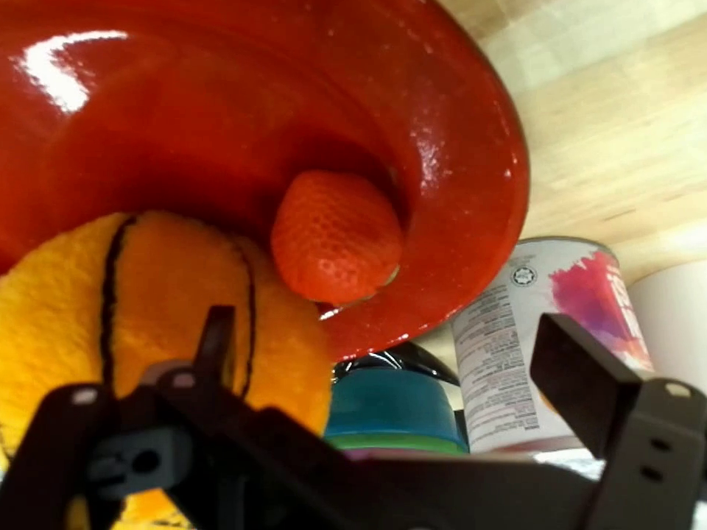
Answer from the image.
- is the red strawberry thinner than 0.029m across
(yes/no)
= no
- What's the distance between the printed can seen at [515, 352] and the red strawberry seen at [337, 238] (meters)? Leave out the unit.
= 0.091
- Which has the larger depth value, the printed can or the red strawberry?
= printed can
